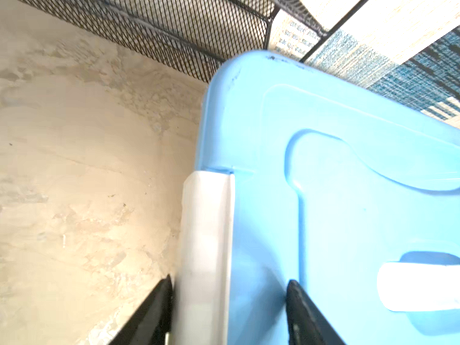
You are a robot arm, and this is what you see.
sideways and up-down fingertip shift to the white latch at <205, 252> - Left by 0.9 cm, up by 2.5 cm
